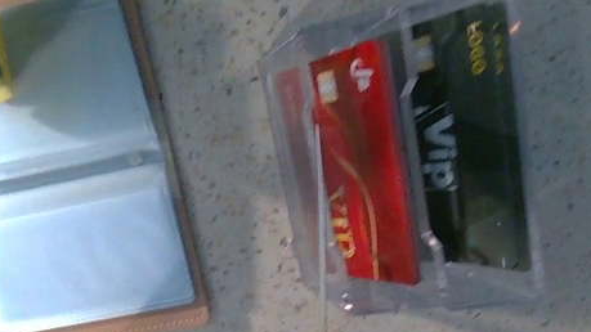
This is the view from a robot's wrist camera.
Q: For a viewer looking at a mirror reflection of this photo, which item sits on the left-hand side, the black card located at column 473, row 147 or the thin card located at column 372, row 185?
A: the black card
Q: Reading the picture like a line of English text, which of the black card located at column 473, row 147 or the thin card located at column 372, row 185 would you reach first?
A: the thin card
